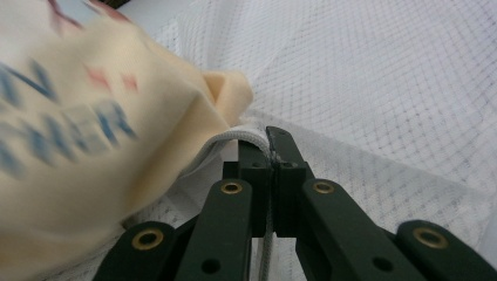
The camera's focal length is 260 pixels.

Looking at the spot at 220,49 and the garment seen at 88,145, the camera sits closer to the garment seen at 88,145.
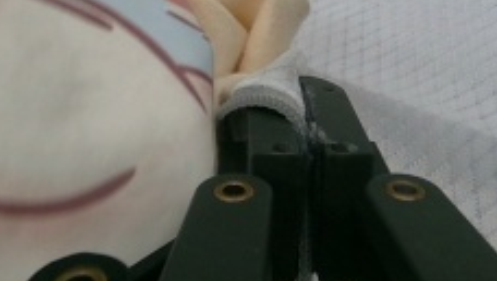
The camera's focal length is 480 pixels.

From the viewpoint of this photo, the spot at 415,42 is 7 in away.
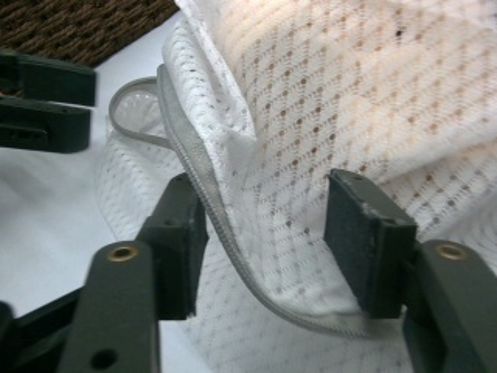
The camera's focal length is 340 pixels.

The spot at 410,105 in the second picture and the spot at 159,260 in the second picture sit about 4 in from each other.
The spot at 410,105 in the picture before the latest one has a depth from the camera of 6 in.
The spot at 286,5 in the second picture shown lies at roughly 6 in from the camera.
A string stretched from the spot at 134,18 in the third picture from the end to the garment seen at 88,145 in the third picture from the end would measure 10 in.
